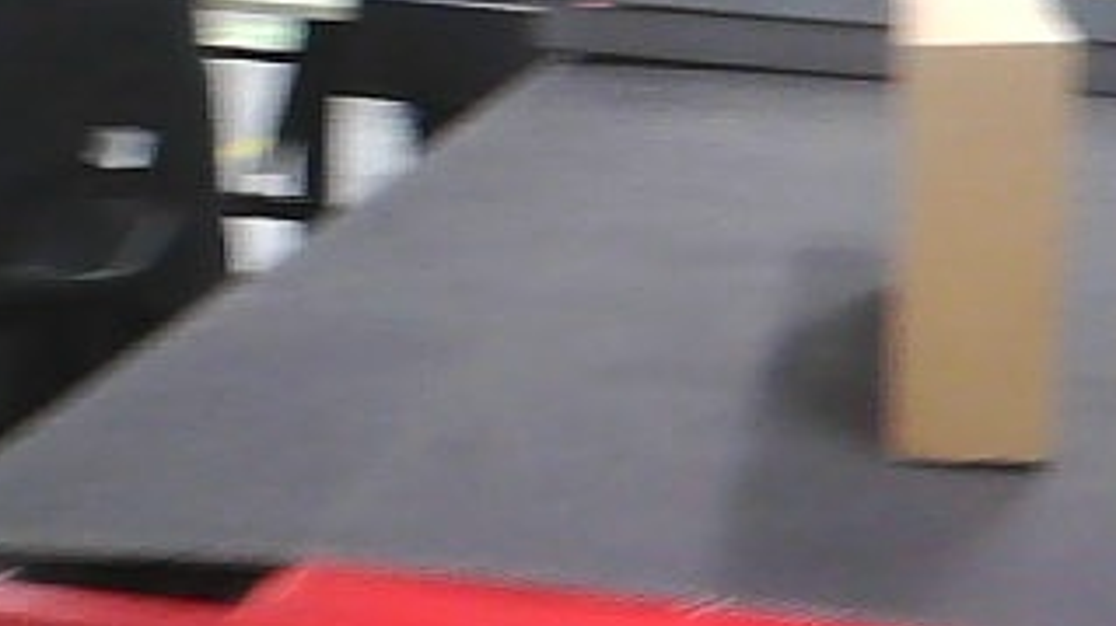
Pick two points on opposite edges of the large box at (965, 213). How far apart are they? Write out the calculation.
Real span: about 5.4 cm
Endpoints: (897, 212), (1068, 217)
Apparent span = sqrt((1068 - 897)^2 + (217 - 212)^2) = 171 px
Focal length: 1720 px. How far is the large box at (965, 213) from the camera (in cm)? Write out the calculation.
Distance from the camera = focal length * real span / apparent span = 1720 * 5.4 / 171 = 54.3 cm
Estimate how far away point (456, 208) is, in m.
0.910
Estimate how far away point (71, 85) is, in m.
1.105
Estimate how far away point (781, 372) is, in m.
0.687
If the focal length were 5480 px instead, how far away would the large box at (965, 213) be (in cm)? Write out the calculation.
Distance from the camera = focal length * real span / apparent span = 5480 * 5.4 / 171 = 173.1 cm
